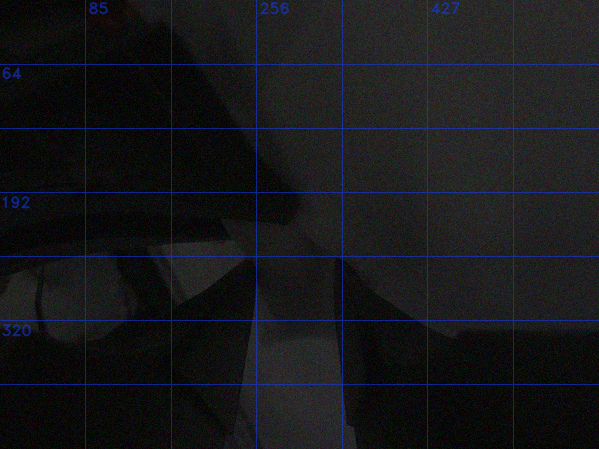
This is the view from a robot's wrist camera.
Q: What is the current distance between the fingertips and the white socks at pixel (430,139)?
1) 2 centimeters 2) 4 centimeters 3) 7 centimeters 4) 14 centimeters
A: 3) 7 centimeters
